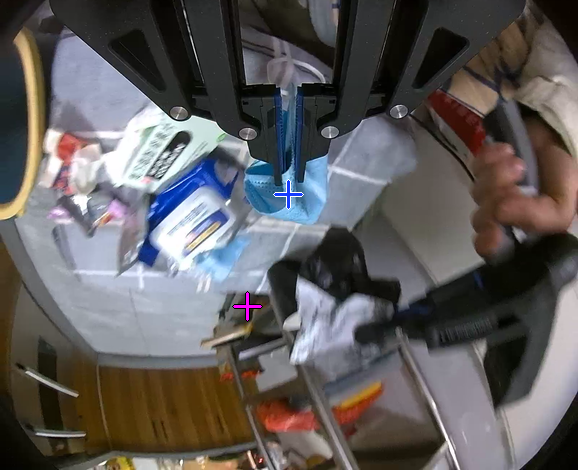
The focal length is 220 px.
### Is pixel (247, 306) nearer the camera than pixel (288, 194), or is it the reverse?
pixel (288, 194)

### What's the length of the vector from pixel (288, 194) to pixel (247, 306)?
721 mm

